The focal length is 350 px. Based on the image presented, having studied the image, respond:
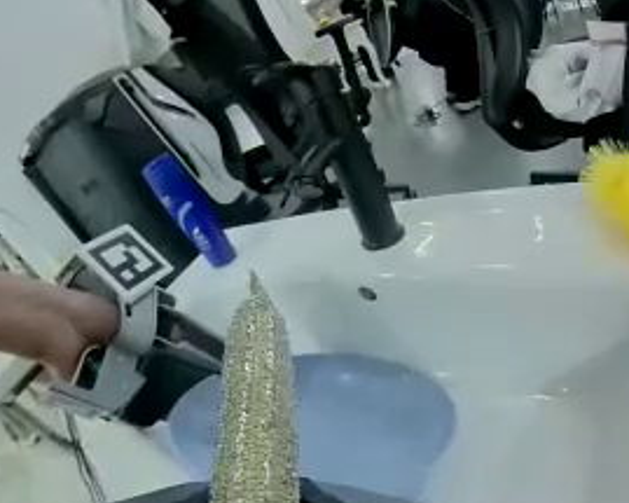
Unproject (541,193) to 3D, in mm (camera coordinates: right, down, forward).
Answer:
(211, -59, 312)

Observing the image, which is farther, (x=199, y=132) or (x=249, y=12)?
(x=199, y=132)

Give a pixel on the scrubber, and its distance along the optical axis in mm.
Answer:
(251, 466), 74 mm

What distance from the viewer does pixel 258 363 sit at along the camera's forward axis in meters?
0.097

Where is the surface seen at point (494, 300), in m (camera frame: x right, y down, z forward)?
(0.141, 0.035, 0.265)

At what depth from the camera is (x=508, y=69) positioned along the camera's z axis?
22.74 inches

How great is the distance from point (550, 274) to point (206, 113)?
1228mm

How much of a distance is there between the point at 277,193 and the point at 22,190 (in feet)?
4.098

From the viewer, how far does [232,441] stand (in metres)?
0.080

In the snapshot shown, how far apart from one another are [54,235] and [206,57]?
3.744ft

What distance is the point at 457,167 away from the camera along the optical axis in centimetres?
156.7

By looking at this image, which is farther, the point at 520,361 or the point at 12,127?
the point at 12,127

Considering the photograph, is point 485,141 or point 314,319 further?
point 485,141

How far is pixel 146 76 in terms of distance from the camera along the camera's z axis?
1.429m

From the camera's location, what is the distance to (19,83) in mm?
1399

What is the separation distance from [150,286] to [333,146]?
0.193 metres

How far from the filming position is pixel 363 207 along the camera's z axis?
1.155 feet

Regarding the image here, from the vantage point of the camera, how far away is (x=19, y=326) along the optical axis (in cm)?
20.4
